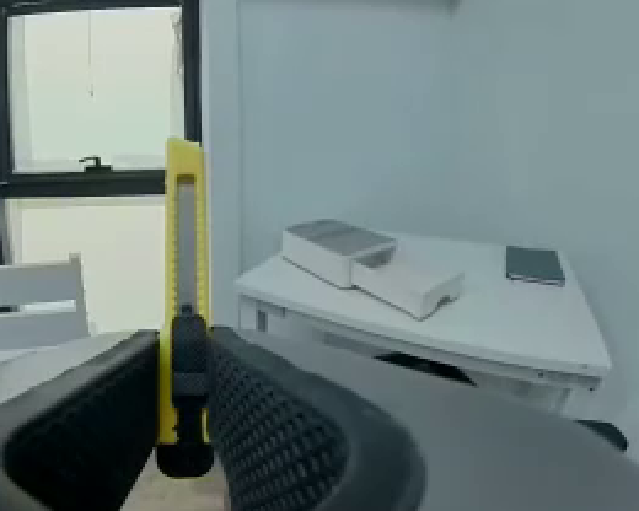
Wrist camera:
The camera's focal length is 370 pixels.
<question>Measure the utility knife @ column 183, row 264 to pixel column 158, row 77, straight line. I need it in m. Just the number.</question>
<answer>1.47</answer>
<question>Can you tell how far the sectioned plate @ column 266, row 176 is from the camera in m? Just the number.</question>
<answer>Not in frame</answer>
